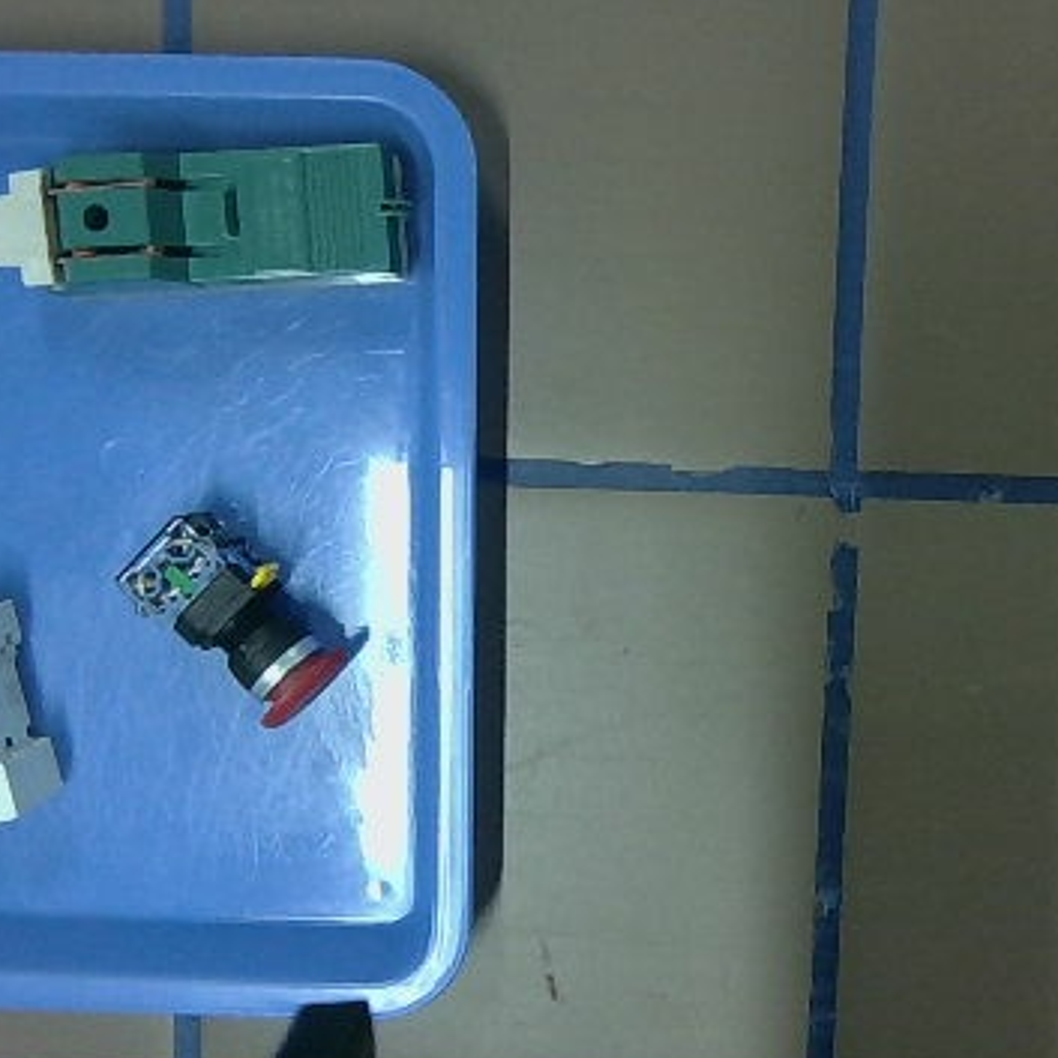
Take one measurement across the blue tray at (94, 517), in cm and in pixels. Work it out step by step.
Actual size ≈ 33.4 cm
Opposite edges: (94, 58), (94, 1008)
Size in the image = 1008 - 58 = 950 px
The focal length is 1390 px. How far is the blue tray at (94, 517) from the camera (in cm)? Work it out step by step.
Depth = focal length * actual size / size in the image = 1390 * 33.4 / 950 = 48.9 cm
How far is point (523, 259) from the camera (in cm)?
49.3
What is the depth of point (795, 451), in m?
0.50
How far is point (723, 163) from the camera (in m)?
0.49
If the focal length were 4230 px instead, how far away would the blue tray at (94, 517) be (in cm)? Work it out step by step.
Depth = focal length * actual size / size in the image = 4230 * 33.4 / 950 = 148.7 cm
